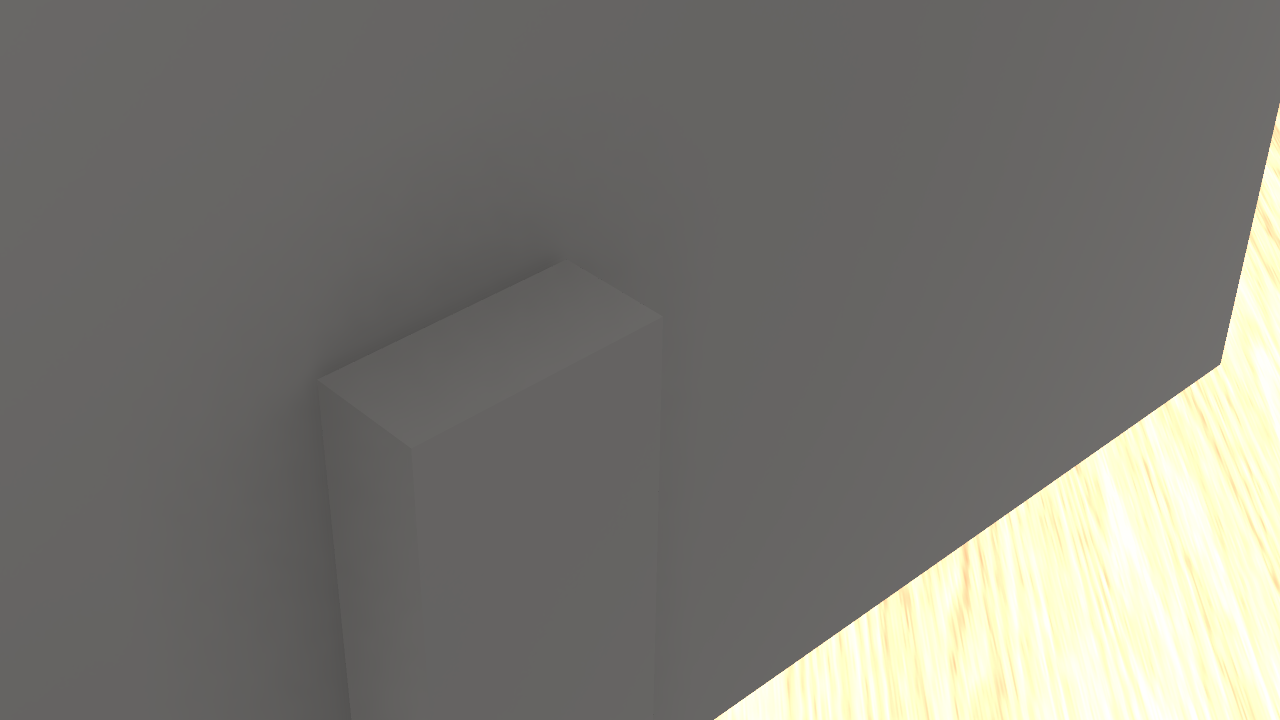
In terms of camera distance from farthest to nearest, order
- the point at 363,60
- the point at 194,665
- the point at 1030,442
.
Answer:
1. the point at 1030,442
2. the point at 194,665
3. the point at 363,60

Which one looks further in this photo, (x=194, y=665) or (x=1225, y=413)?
(x=1225, y=413)

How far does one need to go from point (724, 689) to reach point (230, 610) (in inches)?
6.42

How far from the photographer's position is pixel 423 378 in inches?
12.69

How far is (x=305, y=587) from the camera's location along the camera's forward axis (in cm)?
34.4

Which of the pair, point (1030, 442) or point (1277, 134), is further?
point (1277, 134)

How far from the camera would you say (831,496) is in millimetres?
460

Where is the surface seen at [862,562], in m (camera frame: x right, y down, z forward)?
(0.055, 0.050, 0.486)

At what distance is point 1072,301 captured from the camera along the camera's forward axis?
0.504m

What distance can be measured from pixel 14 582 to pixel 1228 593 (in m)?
0.508

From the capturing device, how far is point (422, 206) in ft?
1.061

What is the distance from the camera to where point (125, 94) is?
273 mm

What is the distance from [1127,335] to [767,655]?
0.473 ft

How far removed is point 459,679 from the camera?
34.3 cm

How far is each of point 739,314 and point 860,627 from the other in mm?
305

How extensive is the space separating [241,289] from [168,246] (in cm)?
1.7

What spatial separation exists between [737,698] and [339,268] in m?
0.196

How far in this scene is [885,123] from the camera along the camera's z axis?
1.340 ft

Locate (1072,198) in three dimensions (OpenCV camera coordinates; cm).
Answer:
(10.6, -4.0, 48.0)

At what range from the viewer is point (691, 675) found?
17.76 inches

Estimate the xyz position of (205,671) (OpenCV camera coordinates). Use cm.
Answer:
(-7.5, 5.3, 33.6)

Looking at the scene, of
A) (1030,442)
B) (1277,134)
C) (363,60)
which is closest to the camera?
(363,60)

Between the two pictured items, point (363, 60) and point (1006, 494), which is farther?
point (1006, 494)
